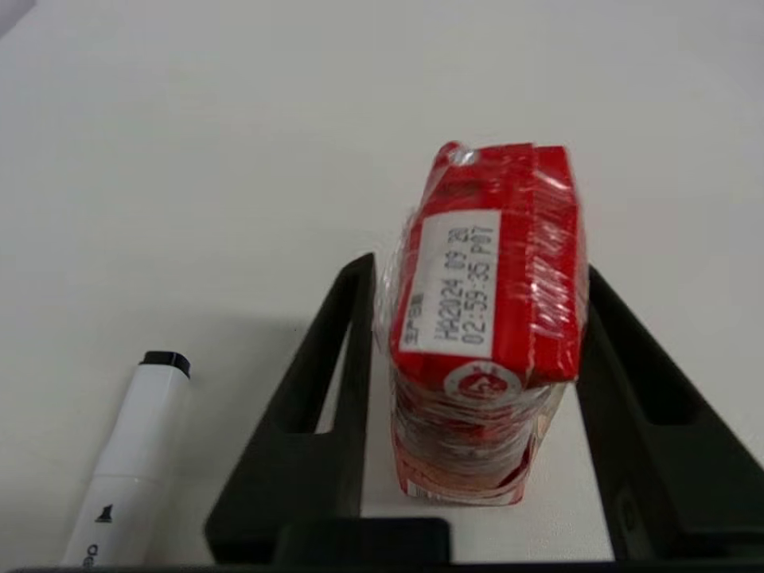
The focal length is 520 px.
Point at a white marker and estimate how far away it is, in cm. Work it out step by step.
Location: (126, 469)
Edges: (101, 451), (172, 477)
Span in pixels = √((172 − 101)² + (477 − 451)²) = 76 px
Real span ≈ 1.9 cm
Depth = focal length × real span ÷ span in pixels = 520 × 1.9 ÷ 76 = 13.0 cm
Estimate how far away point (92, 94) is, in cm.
23.4
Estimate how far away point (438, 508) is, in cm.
13.9
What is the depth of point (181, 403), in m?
0.15
